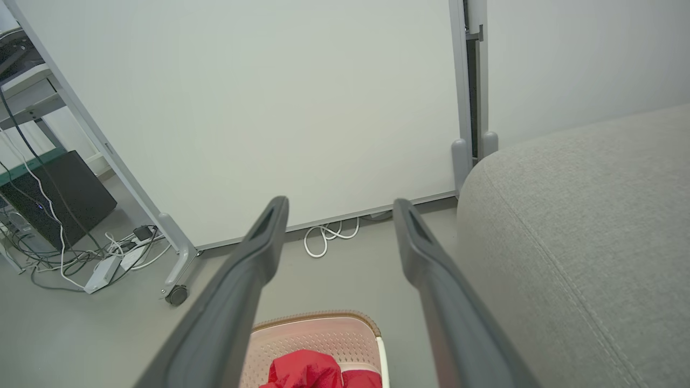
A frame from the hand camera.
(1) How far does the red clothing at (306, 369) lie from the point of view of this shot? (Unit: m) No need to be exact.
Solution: Approximately 0.40m
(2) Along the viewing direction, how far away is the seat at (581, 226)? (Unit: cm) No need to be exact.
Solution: Approximately 25cm
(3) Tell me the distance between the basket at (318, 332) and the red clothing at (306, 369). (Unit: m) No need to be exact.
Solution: Approximately 0.10m
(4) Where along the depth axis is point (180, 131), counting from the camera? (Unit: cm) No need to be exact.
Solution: Approximately 72cm
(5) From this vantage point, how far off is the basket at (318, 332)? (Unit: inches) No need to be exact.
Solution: Approximately 20in
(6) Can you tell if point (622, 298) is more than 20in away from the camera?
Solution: Nope
